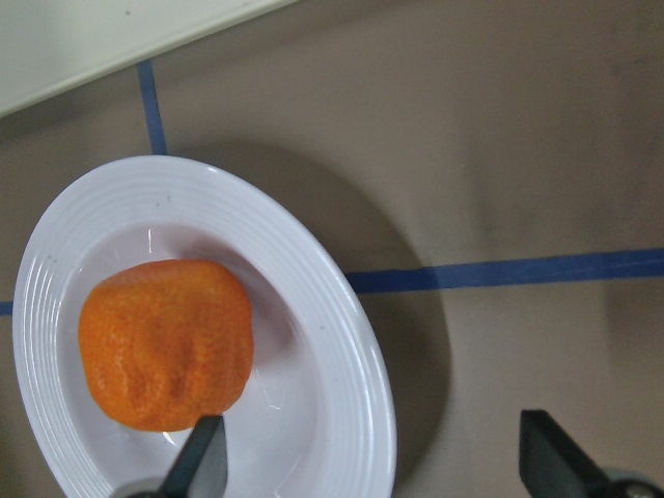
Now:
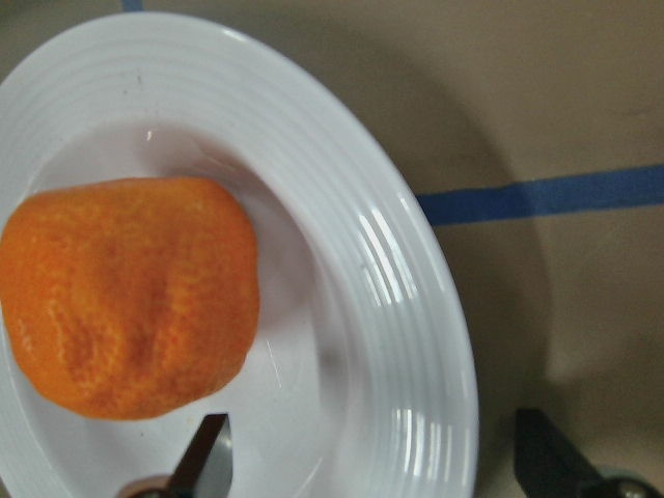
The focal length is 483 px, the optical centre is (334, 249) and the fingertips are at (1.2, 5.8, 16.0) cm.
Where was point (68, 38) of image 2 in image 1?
[116, 166]
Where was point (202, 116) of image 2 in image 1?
[213, 225]
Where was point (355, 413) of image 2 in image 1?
[321, 423]
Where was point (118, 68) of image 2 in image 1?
[153, 190]
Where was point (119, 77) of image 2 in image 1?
[153, 195]
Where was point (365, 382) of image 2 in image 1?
[326, 402]
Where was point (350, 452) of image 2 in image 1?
[318, 450]
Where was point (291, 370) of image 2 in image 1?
[277, 393]
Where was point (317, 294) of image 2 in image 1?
[294, 341]
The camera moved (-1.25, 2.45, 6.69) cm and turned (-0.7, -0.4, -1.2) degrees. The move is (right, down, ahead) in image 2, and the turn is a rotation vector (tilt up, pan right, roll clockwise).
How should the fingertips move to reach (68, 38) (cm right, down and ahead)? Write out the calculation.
Match in image 1: (116, 166)
Lens distortion: small
Corrected for the turn = (116, 166) rotated by (0.7, 0.4, 1.2) degrees = (121, 156)
Disparity in y = 156 - 38 = 118 px
Pixels from centre = 156 - 249 = -93 px
Depth = (focal length · move down - pixels from centre · move ahead) / disparity = (483 · 2.45 - (-93) · 6.69) / 118 = (1183.35 - (-622.17)) / 118 = 1805.52 / 118 = 15.3 cm
Right of the camera = (x - centre x) · depth / focal length = (68 - 334) · 15.3 / 483 = -8.4 cm
Down from the camera = (y - centre y) · depth / focal length = (38 - 249) · 15.3 / 483 = -6.7 cm
From the fingertips = (right, down, depth) - fingertips = (-8.4, -6.7, 15.3) - (1.2, 5.8, 16.0) = (-9.6, -12.5, -0.7) cm
Would closing now pinch that exact spot? no
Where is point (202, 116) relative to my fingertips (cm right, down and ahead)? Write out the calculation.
Match in image 1: (213, 225)
Lens distortion: small
Corrected for the turn = (213, 225) rotated by (0.7, 0.4, 1.2) degrees = (217, 217)
Disparity in y = 217 - 116 = 101 px
Pixels from centre = 217 - 249 = -32 px
Depth = (focal length · move down - pixels from centre · move ahead) / disparity = (483 · 2.45 - (-32) · 6.69) / 101 = (1183.35 - (-214.08)) / 101 = 1397.43 / 101 = 13.8 cm
Right of the camera = (x - centre x) · depth / focal length = (202 - 334) · 13.8 / 483 = -3.8 cm
Down from the camera = (y - centre y) · depth / focal length = (116 - 249) · 13.8 / 483 = -3.8 cm
From the fingertips = (right, down, depth) - fingertips = (-3.8, -3.8, 13.8) - (1.2, 5.8, 16.0) = (-5.0, -9.6, -2.2) cm
Would closing now pinch that exact spot? no
